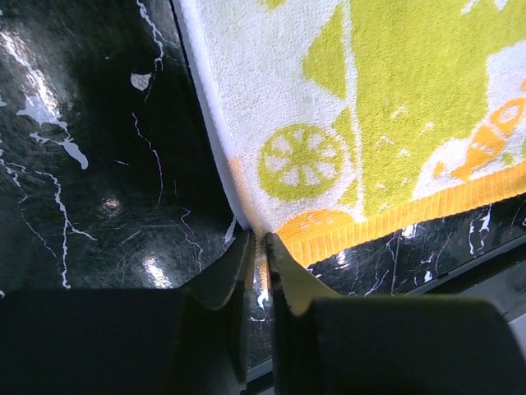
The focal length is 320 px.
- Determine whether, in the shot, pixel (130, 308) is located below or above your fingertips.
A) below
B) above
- A
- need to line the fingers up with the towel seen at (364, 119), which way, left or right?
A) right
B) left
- A
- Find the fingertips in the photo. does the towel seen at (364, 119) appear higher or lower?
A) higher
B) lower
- A
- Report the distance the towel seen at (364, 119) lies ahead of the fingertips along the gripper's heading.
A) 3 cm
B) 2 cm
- A
